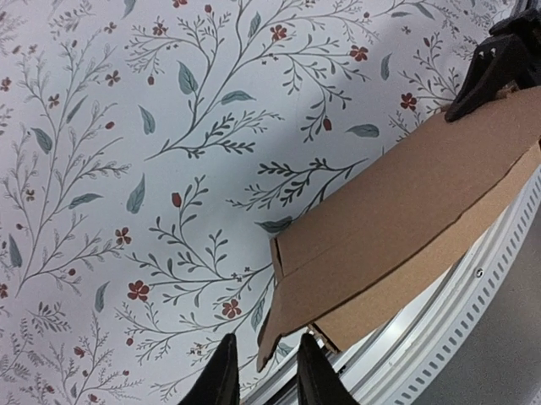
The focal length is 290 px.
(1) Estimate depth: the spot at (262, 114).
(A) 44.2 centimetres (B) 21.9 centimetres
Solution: B
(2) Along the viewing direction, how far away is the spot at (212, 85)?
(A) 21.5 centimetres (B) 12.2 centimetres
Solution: A
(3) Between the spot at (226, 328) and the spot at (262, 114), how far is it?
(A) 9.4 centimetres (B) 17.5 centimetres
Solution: B
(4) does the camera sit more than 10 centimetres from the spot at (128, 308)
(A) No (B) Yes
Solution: B
